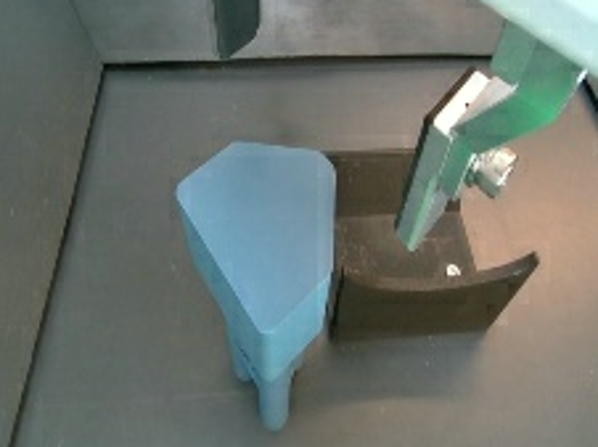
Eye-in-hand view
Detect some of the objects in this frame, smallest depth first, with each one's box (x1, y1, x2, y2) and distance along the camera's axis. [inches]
blue plastic part: [177, 143, 336, 431], 6.5 in
black plastic part: [328, 151, 537, 339], 9.9 in

